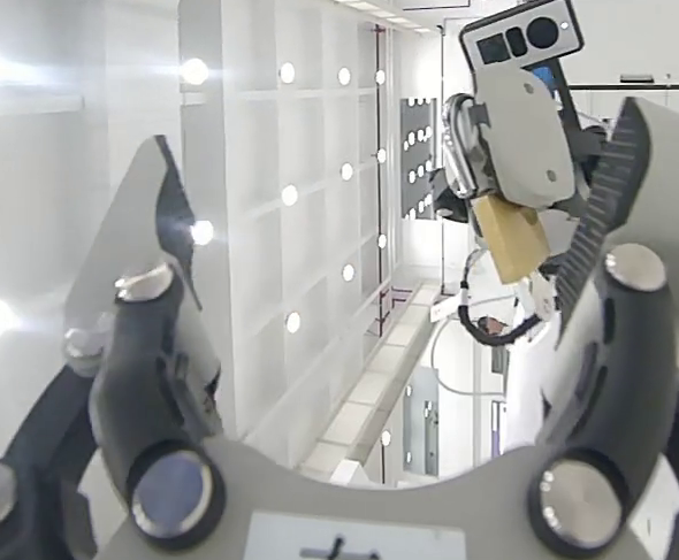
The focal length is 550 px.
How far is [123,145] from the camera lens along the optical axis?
4018 mm

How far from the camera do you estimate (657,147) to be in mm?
116

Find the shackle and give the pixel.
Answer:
(462, 143)

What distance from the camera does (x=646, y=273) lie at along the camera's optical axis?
0.329 feet

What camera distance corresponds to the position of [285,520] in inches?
3.33

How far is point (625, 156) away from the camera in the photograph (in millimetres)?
121

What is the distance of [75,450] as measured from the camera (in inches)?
4.21

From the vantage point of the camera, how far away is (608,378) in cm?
9.3

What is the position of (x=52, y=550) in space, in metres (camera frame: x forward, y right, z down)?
(0.098, -0.045, 0.042)

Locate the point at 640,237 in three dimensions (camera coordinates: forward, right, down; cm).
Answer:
(10.9, 6.0, -0.8)

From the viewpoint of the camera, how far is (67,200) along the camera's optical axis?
4047 millimetres

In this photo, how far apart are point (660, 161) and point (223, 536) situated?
10.8 centimetres
